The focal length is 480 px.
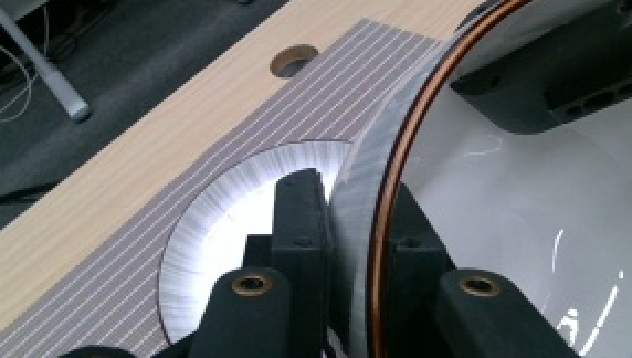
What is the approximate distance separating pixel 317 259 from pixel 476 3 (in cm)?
44.8

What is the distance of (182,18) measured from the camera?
1896 millimetres

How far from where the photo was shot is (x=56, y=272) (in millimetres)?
373

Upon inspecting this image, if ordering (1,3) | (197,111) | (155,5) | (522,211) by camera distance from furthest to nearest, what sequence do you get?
1. (155,5)
2. (1,3)
3. (197,111)
4. (522,211)

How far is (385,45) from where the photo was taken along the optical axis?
447 mm

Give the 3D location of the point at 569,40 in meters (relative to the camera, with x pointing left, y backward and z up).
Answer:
(-0.051, -0.098, 0.028)

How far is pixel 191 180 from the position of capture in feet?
1.315

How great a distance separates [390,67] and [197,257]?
0.766 feet

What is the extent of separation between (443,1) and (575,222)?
385 mm

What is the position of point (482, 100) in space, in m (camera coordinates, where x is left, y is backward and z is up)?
(-0.038, -0.112, 0.018)

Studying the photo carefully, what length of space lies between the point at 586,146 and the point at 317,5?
427mm

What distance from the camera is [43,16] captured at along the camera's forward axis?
71.89 inches

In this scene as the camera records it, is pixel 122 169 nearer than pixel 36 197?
Yes

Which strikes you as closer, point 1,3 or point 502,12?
point 502,12

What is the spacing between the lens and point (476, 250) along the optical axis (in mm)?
137

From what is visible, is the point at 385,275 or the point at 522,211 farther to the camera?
the point at 522,211

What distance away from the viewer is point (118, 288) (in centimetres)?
34.8

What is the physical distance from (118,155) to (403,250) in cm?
43.2

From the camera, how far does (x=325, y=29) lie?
1.602 ft

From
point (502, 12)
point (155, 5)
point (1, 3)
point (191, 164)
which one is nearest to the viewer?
point (502, 12)

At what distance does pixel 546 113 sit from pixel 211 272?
0.258 m

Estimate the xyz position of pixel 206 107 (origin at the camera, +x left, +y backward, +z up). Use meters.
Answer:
(0.106, -0.459, 0.069)

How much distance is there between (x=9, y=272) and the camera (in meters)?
0.386
